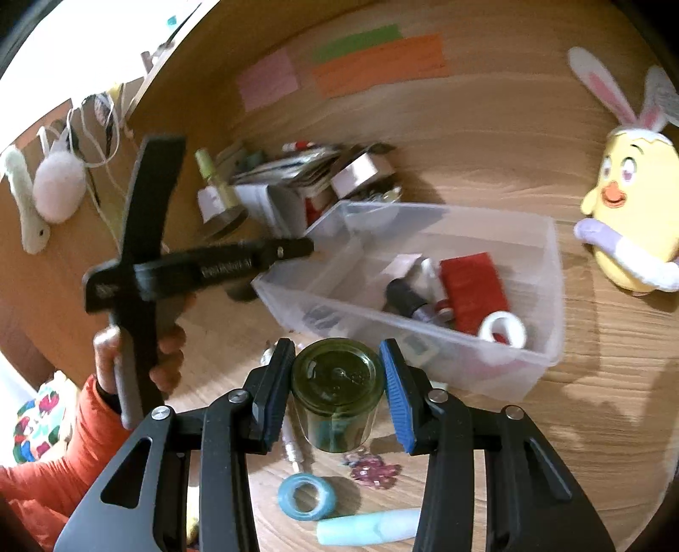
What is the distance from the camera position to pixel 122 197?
1.064 ft

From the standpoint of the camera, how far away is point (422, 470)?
0.465 ft

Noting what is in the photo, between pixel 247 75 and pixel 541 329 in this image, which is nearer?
pixel 541 329

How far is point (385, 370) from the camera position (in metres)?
0.11

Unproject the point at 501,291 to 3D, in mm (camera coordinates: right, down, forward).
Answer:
(157, 8, 211)

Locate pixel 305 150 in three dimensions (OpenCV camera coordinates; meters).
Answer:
(-0.052, -0.229, 0.413)

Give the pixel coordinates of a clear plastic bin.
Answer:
[548, 271]

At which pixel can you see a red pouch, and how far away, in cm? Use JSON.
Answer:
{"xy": [475, 288], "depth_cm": 22.2}

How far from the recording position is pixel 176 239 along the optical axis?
1.447 feet

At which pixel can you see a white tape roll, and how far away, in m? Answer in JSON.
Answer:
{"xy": [502, 329], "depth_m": 0.176}

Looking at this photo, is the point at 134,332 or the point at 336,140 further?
the point at 336,140

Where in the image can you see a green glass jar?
(338, 386)

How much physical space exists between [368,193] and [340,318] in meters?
0.23

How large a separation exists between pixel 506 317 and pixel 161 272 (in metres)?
0.24

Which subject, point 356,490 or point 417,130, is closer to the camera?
point 356,490

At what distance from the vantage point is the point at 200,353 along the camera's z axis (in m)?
0.31

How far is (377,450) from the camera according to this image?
0.542 ft

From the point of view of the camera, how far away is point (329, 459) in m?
0.17

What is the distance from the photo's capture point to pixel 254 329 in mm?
316

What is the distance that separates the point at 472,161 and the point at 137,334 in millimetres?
416

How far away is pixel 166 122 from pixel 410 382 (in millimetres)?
576
